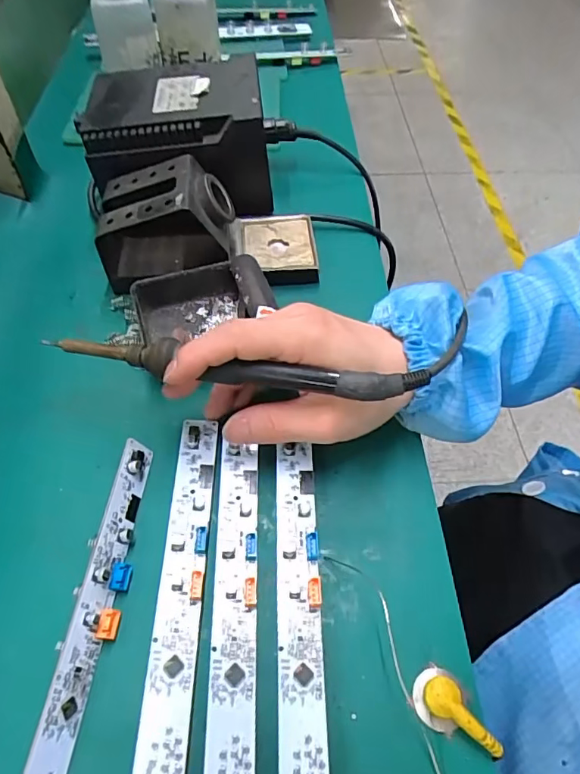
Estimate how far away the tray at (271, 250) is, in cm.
40.2
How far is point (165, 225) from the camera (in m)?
0.34
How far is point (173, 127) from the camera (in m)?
0.38
